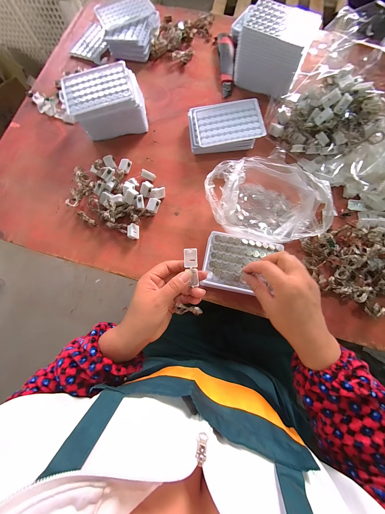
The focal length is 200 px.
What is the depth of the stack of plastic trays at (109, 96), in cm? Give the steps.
Edges: (66, 112), (142, 93)
Actual size ~ 16.4 cm
Size in pixels = sqrt((142 - 66)**2 + (112 - 93)**2) = 78 px
Distance = focal length * actual size / size in pixels = 200 * 16.4 / 78 = 42.1 cm
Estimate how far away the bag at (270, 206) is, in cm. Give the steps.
Edges: (204, 184), (336, 214)
Actual size ~ 25.0 cm
Size in pixels = sqrt((336 - 204)**2 + (214 - 184)**2) = 135 px
Distance = focal length * actual size / size in pixels = 200 * 25.0 / 135 = 37.0 cm
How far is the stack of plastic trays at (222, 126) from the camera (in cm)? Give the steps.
Edges: (189, 133), (263, 122)
Actual size ~ 15.7 cm
Size in pixels = sqrt((263 - 189)**2 + (133 - 122)**2) = 75 px
Distance = focal length * actual size / size in pixels = 200 * 15.7 / 75 = 41.9 cm
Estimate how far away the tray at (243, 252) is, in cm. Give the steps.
Edges: (210, 234), (283, 249)
Actual size ~ 13.1 cm
Size in pixels = sqrt((283 - 210)**2 + (249 - 234)**2) = 75 px
Distance = focal length * actual size / size in pixels = 200 * 13.1 / 75 = 34.9 cm
